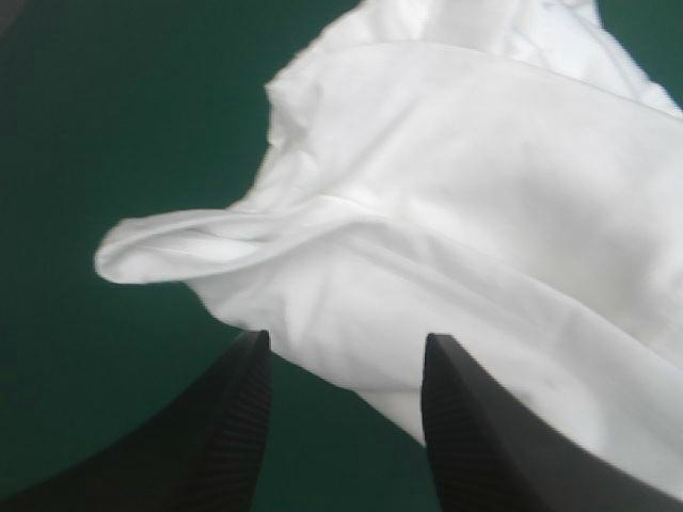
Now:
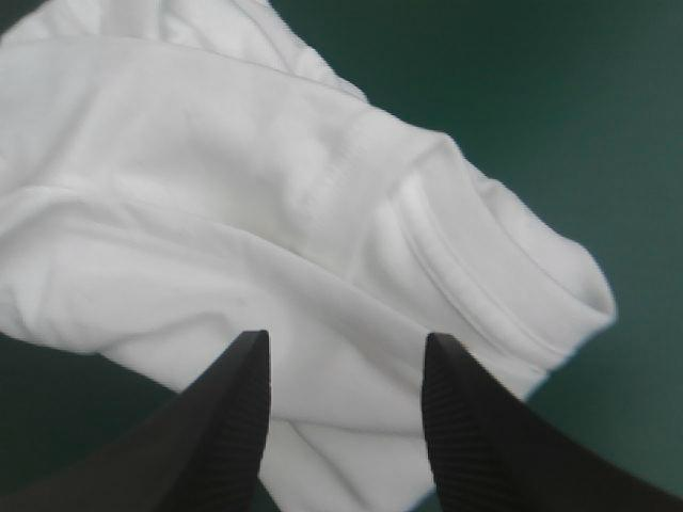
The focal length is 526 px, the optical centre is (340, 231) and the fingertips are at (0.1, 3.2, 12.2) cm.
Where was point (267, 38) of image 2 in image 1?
[618, 69]
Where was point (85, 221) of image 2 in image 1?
[375, 244]
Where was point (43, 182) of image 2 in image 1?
[337, 193]
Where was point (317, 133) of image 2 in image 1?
out of view
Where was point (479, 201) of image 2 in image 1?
out of view
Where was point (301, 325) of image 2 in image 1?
[626, 430]
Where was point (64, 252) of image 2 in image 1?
[341, 271]
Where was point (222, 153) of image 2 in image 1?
[563, 197]
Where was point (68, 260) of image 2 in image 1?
[344, 281]
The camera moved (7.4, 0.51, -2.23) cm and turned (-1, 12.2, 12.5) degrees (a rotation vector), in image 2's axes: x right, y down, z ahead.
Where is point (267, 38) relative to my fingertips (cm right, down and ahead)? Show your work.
Match in image 1: (618, 69)
Lens distortion: small
Without the rotation = (618, 69) rotated by (1, -12.2, -12.5) degrees = (451, 31)
Parallax in x = 451 - 267 = 184 px
Pixels from centre = 451 - 340 = 111 px
Depth = (focal length × move right - pixels from centre × move ahead) / parallax = (526 × 7.4 - 111 × (-2.23)) / 184 = (3892.4 - (-247.53)) / 184 = 4139.93 / 184 = 22.5 cm
Right of the camera = (x - centre x) × depth / focal length = (267 - 340) × 22.5 / 526 = -3.1 cm
Down from the camera = (y - centre y) × depth / focal length = (38 - 231) × 22.5 / 526 = -8.3 cm
From the fingertips = (right, down, depth) - fingertips = (-3.1, -8.3, 22.5) - (0.1, 3.2, 12.2) = (-3.2, -11.5, 10.3) cm
Between the fingers? no
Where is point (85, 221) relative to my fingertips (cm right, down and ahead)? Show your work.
Match in image 1: (375, 244)
Lens distortion: small
Without the rotation = (375, 244) rotated by (1, -12.2, -12.5) degrees = (264, 239)
Parallax in x = 264 - 85 = 179 px
Pixels from centre = 264 - 340 = -76 px
Depth = (focal length × move right - pixels from centre × move ahead) / parallax = (526 × 7.4 - (-76) × (-2.23)) / 179 = (3892.4 - 169.48) / 179 = 3722.92 / 179 = 20.8 cm
Right of the camera = (x - centre x) × depth / focal length = (85 - 340) × 20.8 / 526 = -10.1 cm
Down from the camera = (y - centre y) × depth / focal length = (221 - 231) × 20.8 / 526 = -0.4 cm
From the fingertips = (right, down, depth) - fingertips = (-10.1, -0.4, 20.8) - (0.1, 3.2, 12.2) = (-10.2, -3.6, 8.6) cm
Between the fingers? no
